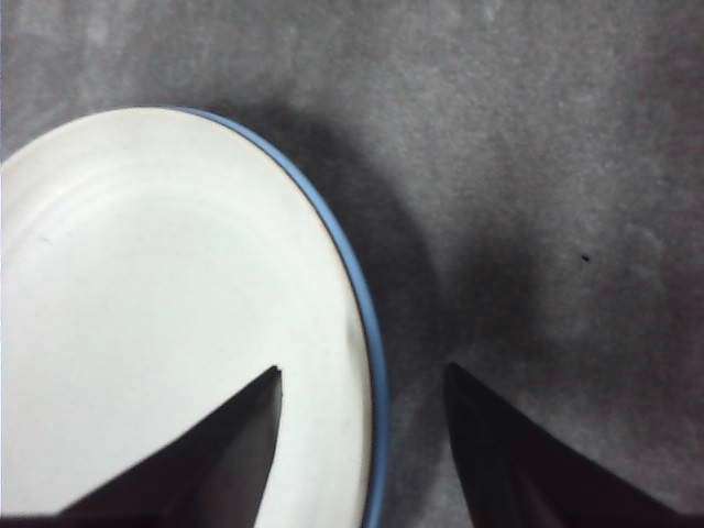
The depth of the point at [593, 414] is 128 mm.
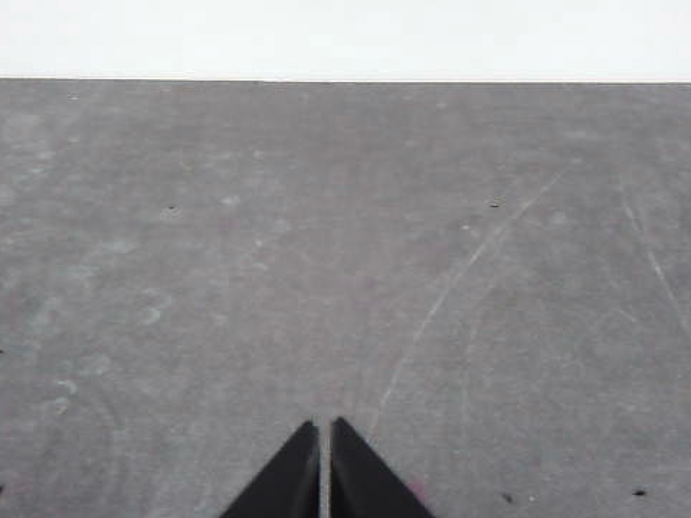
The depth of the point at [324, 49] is 703 mm.
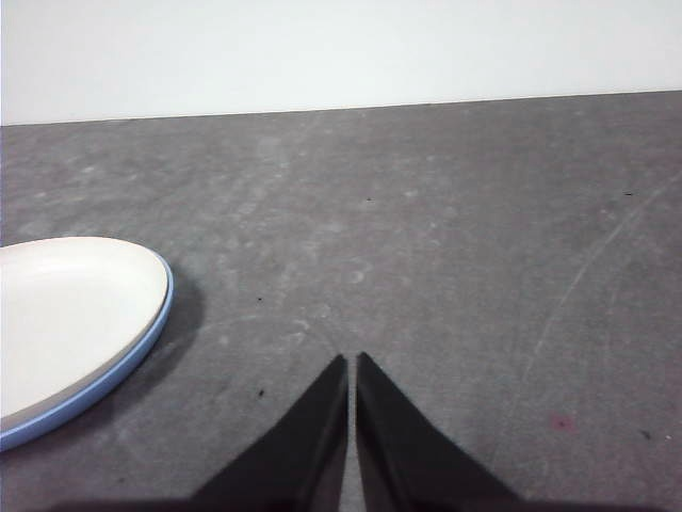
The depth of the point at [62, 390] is 243 mm.
